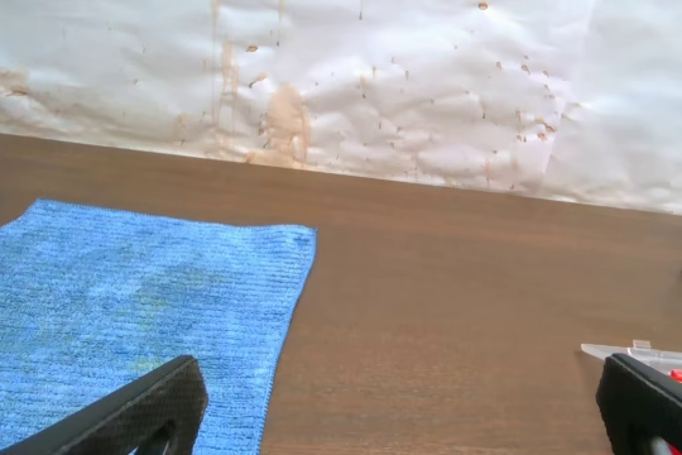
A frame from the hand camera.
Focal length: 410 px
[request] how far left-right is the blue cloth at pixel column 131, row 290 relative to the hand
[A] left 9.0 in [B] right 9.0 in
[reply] [A]
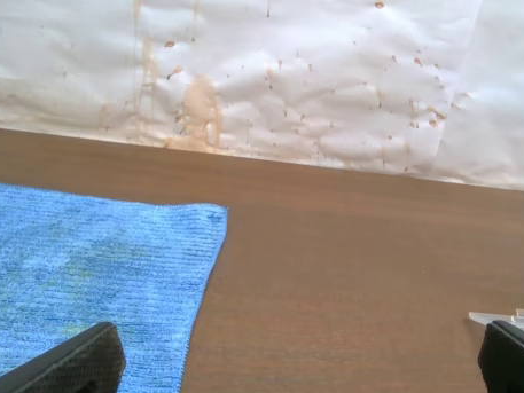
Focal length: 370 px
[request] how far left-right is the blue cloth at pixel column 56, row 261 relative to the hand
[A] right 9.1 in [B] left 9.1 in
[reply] [B]
